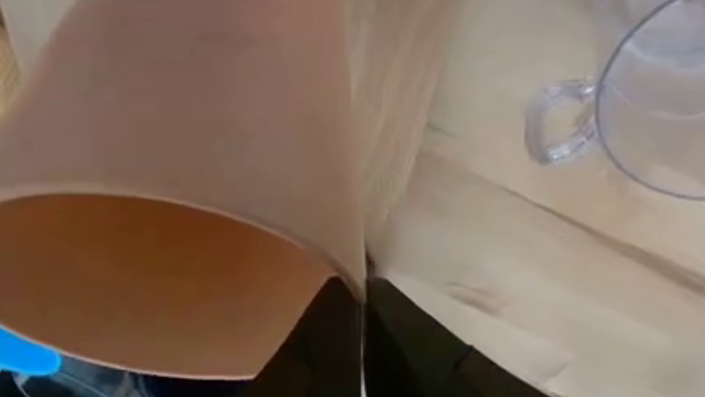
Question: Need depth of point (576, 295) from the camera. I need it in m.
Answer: Point (576, 295) sits about 0.324 m away.

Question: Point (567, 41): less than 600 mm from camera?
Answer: yes

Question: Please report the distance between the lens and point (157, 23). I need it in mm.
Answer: 102 mm.

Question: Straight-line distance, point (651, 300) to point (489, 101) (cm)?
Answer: Close to 15.2 cm.

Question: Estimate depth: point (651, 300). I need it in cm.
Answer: Looks like 31.2 cm.

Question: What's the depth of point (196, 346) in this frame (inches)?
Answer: Its depth is about 5.1 in.

